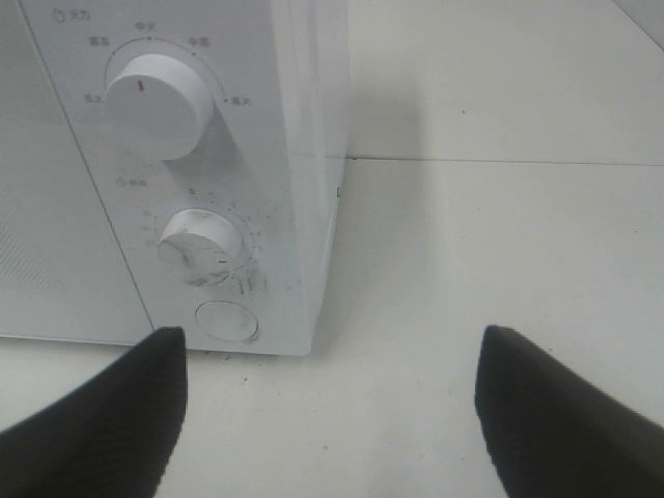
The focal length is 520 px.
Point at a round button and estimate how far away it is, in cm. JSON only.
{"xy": [227, 321], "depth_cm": 29.3}
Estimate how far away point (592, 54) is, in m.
0.695
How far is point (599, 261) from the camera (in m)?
0.391
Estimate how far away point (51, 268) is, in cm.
28.2
